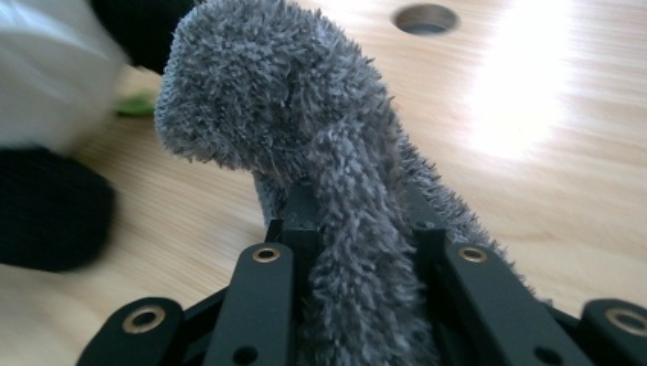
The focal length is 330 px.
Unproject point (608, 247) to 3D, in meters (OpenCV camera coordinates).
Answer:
(0.118, 0.027, 0.136)

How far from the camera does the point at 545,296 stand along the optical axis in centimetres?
12.7

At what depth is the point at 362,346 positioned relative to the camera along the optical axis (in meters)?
0.067

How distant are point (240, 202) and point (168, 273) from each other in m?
0.046

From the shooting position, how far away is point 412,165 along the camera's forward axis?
0.114 m

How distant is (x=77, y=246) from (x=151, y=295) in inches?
1.68

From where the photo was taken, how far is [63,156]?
157 mm

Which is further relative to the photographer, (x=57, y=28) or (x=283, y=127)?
(x=57, y=28)

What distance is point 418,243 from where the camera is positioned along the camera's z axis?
2.99 inches

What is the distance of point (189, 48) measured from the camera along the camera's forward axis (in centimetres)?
9.5

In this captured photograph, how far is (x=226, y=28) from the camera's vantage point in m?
0.094

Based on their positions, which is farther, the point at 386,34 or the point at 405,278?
the point at 386,34

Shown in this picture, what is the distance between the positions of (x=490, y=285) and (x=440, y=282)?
0.013 meters

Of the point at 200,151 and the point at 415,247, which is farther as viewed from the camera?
the point at 200,151

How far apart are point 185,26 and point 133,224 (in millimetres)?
112

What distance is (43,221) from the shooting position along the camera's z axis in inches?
5.53

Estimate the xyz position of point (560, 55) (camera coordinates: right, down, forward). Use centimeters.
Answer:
(15.5, -8.3, 21.4)
